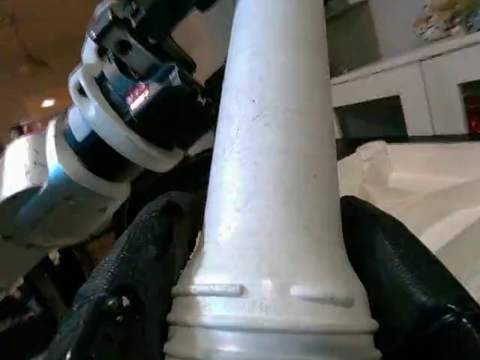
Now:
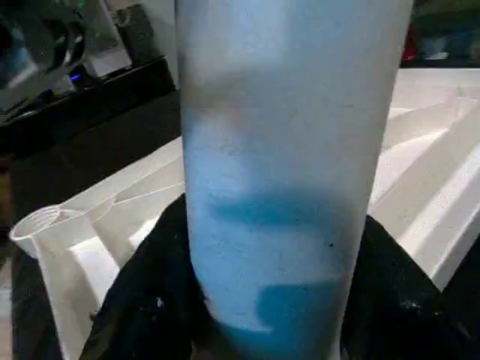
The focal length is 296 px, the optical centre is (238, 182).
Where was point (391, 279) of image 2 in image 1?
on the gripper
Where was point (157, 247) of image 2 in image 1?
on the gripper
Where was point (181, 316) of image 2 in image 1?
on the gripper
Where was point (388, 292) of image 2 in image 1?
on the gripper
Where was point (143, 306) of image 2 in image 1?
on the gripper
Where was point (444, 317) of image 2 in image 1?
on the gripper
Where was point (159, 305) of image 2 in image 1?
on the gripper
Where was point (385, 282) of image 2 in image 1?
on the gripper
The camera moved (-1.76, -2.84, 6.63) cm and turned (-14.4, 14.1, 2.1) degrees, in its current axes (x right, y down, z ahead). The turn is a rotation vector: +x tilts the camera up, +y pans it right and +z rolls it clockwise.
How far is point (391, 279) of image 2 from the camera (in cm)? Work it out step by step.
Match in image 1: it moves with the camera, so can't triangulate
Depth ≈ 6.5 cm
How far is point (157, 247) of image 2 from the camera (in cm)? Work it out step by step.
Match in image 1: it moves with the camera, so can't triangulate
Depth ≈ 7.2 cm
